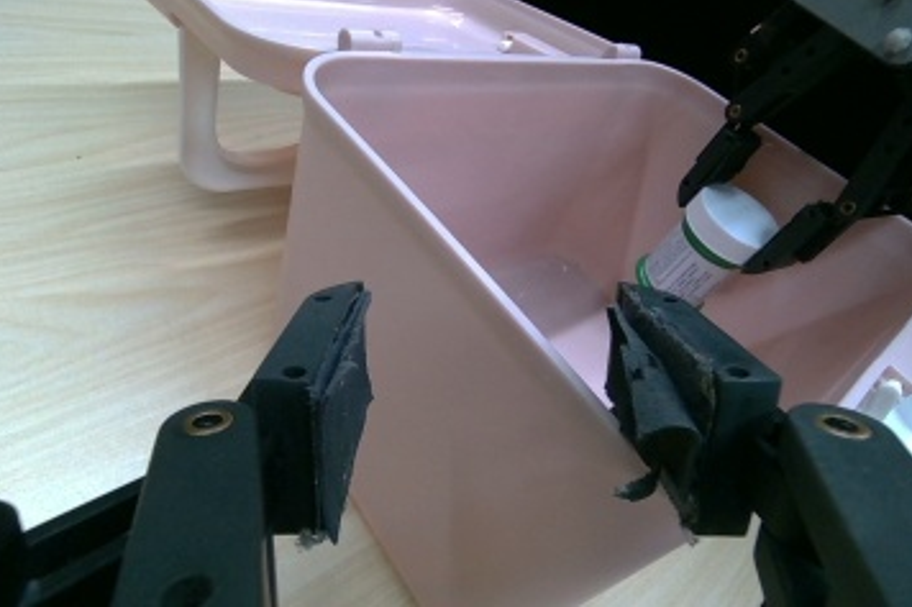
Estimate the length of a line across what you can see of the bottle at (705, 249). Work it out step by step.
Physical span ≈ 2.9 cm
Opposite edges: (682, 226), (729, 273)
Span in the image = √((729 - 682)² + (273 - 226)²) = 66 px
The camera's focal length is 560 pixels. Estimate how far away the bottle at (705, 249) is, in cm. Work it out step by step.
Depth = focal length × physical span / span in the image = 560 × 2.9 / 66 = 24.6 cm
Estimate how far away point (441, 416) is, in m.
0.14
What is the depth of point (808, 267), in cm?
25.2
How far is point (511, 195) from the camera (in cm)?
28.3
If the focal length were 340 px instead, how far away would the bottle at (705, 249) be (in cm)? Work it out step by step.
Depth = focal length × physical span / span in the image = 340 × 2.9 / 66 = 14.9 cm
